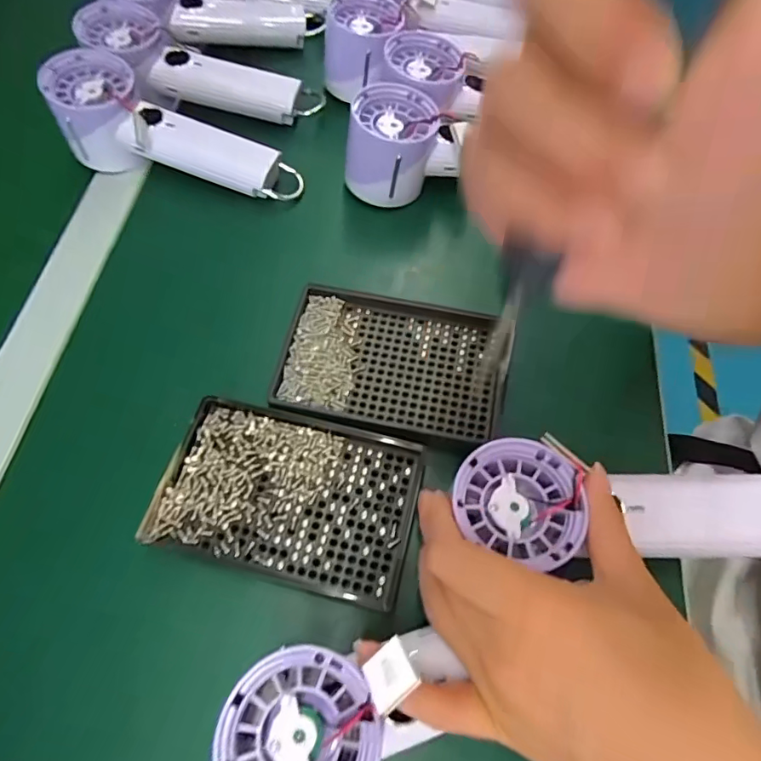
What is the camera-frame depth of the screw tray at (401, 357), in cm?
31.6
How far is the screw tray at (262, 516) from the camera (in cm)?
27.9
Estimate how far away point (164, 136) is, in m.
0.359
